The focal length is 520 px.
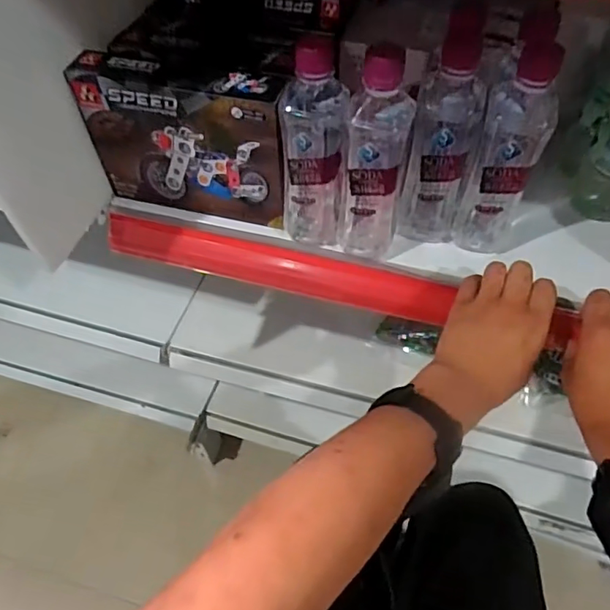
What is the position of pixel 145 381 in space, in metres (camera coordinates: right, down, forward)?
(-0.373, 0.178, 1.217)

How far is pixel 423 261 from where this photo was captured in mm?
530

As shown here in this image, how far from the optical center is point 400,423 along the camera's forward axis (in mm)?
337

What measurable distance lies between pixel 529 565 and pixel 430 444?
10.09 inches

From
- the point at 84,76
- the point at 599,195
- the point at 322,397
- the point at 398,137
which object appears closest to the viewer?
the point at 398,137

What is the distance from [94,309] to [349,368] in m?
0.418

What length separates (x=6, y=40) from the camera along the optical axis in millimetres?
407

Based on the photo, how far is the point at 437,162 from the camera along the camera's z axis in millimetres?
469

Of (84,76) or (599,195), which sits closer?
(84,76)

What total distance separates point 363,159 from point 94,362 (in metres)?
1.040

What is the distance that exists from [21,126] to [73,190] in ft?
0.291

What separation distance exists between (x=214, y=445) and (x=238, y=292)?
42.4 cm

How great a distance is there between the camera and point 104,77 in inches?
18.29

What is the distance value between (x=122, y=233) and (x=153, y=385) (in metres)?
0.683

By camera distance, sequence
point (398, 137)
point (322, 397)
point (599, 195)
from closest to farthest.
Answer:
point (398, 137)
point (599, 195)
point (322, 397)

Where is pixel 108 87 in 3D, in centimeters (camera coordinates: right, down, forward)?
(-17.7, -19.6, 47.0)

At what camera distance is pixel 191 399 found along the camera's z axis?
3.700ft

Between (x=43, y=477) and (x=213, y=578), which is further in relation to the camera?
(x=43, y=477)

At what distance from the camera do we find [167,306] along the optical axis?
852 mm

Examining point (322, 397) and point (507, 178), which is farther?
point (322, 397)

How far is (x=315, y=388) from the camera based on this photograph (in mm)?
821

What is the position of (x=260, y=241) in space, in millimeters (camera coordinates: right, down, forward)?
(-50, -70, 575)

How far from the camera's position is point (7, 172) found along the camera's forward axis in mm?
437
